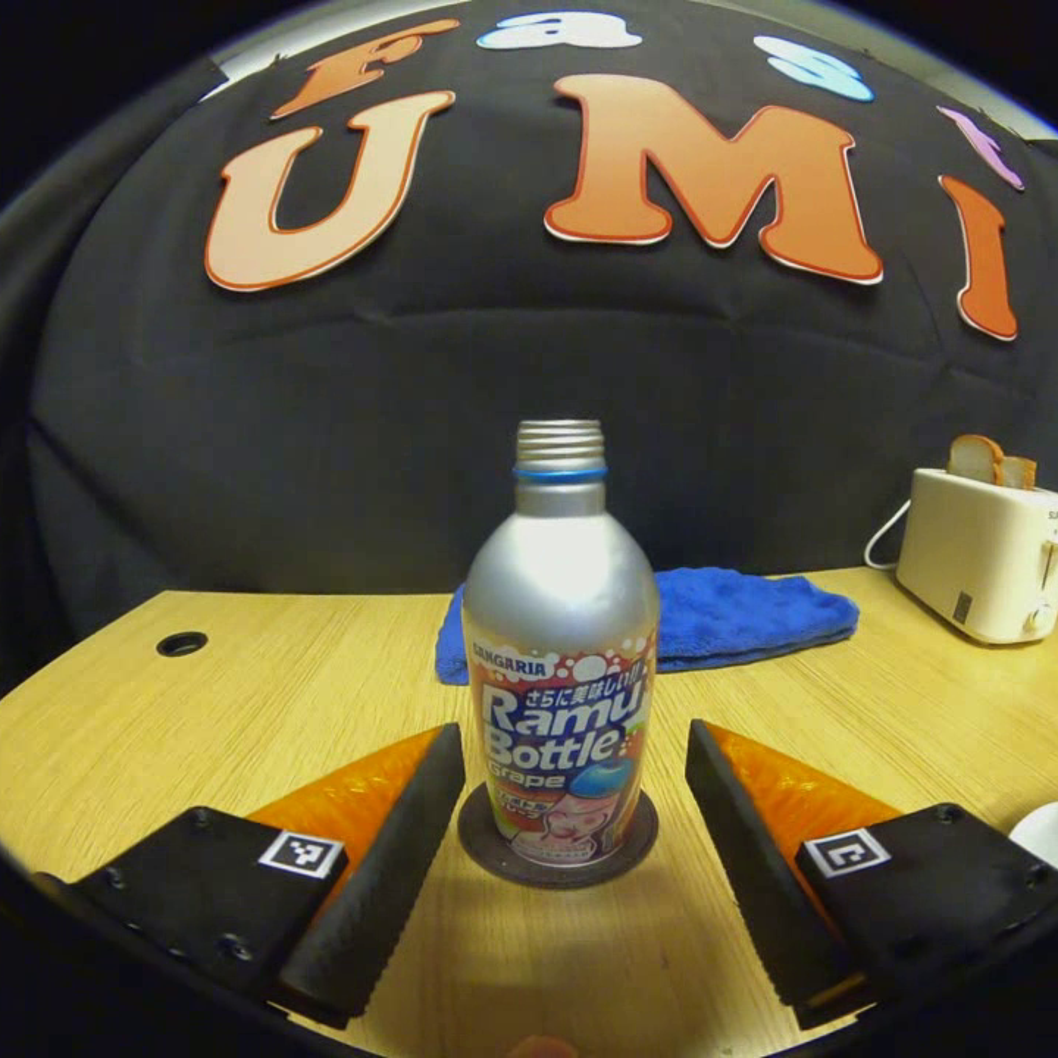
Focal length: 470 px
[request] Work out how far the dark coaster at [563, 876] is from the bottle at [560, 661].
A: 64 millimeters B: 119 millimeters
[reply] B
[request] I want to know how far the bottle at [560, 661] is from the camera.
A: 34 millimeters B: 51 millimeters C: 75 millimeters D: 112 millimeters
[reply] D
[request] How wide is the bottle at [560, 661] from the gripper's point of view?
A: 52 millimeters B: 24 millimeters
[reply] A
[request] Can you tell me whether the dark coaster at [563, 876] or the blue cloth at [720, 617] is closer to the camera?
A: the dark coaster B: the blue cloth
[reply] A
